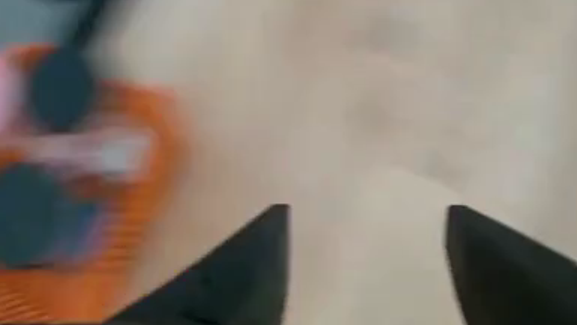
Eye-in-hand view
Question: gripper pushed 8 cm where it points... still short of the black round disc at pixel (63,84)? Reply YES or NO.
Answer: YES.

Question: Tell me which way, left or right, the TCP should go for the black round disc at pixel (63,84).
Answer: Left.

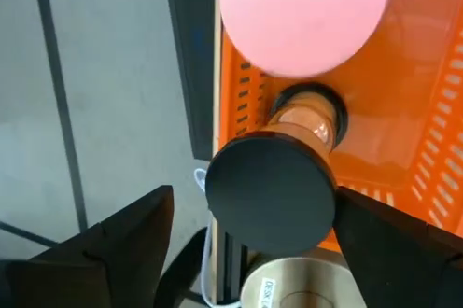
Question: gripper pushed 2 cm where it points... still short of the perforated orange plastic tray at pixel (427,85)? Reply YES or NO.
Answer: YES.

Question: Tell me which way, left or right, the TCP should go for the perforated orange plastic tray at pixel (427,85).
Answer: Right.

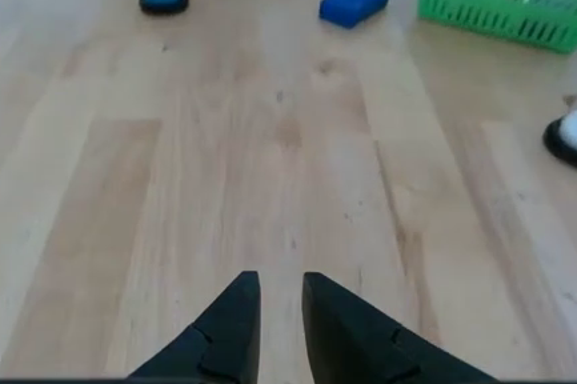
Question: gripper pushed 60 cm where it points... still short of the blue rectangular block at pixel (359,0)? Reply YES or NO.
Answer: NO.

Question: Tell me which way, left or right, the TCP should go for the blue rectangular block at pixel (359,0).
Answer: Right.

